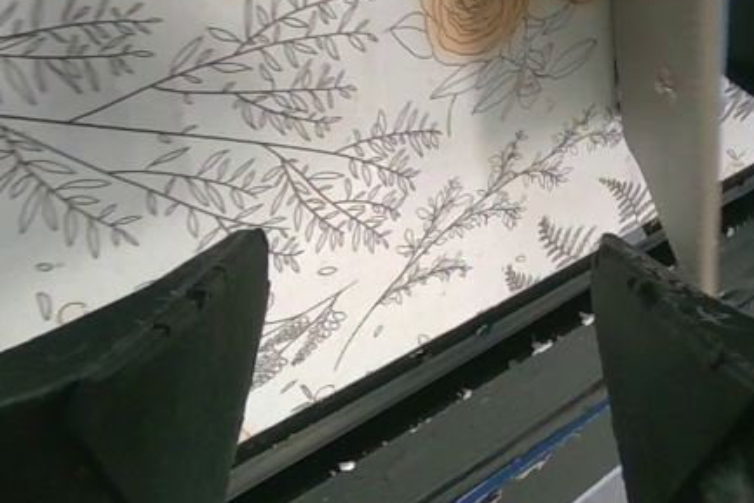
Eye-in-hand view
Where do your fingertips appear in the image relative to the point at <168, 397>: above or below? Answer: Above
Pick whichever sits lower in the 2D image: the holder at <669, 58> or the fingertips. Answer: The fingertips
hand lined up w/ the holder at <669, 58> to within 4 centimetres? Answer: No
